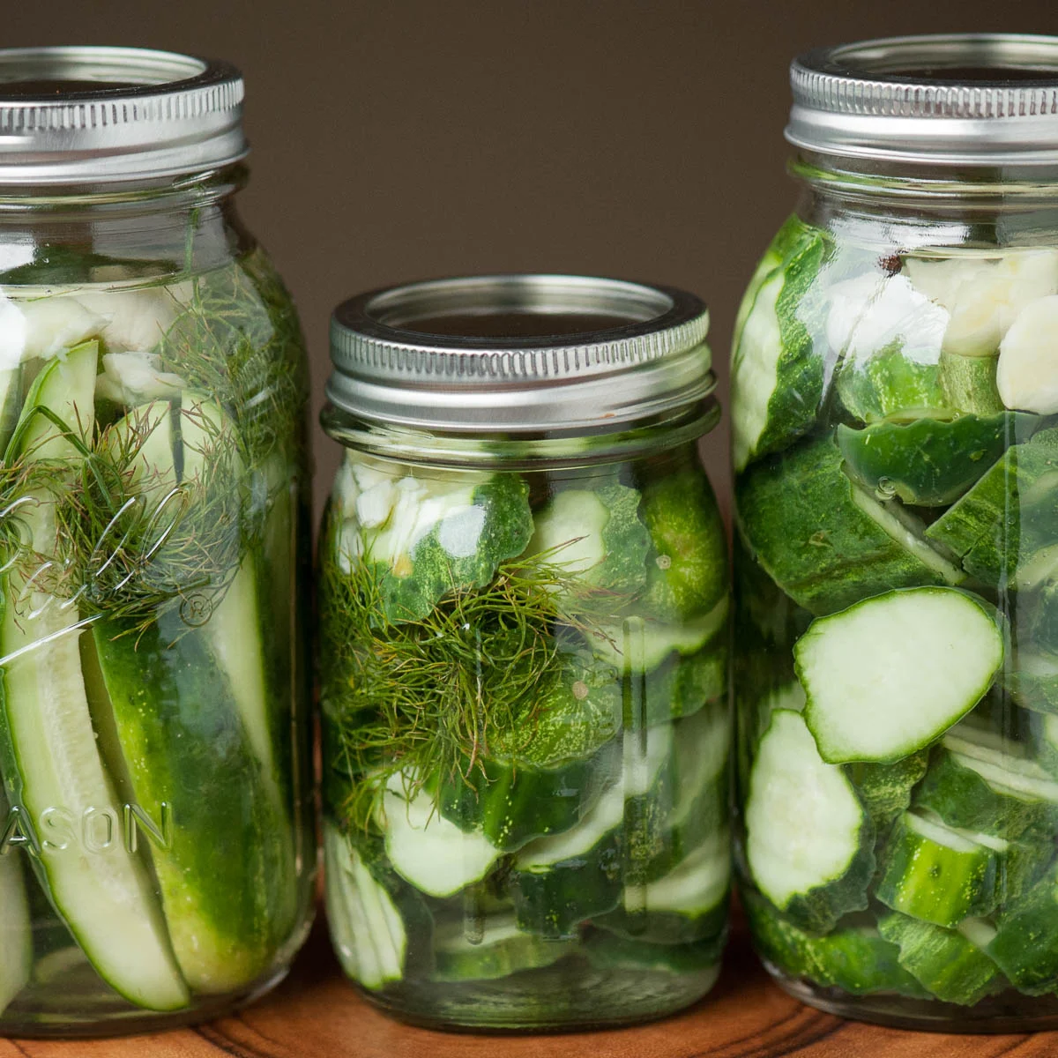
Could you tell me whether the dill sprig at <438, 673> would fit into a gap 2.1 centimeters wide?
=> No
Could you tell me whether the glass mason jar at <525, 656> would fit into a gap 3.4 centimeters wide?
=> No
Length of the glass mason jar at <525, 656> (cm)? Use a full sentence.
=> From one end to the other, the glass mason jar at <525, 656> is roughly 14.2 centimeters.
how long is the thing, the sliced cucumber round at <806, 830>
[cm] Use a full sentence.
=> The object referred to as the sliced cucumber round at <806, 830> is roughly 4.3 centimeters long.
